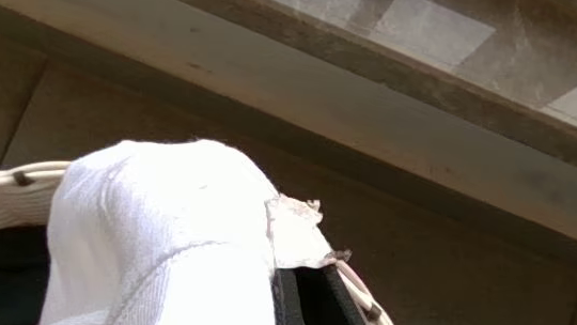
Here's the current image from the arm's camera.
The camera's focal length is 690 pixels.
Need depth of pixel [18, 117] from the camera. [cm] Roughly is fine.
68 centimeters.
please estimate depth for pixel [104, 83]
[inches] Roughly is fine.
28 inches.
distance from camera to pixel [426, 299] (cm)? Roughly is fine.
72 centimeters.
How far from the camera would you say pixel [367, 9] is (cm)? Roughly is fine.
47 centimeters.
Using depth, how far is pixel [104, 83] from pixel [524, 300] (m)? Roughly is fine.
0.48 meters.
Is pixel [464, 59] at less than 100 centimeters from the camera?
Yes.
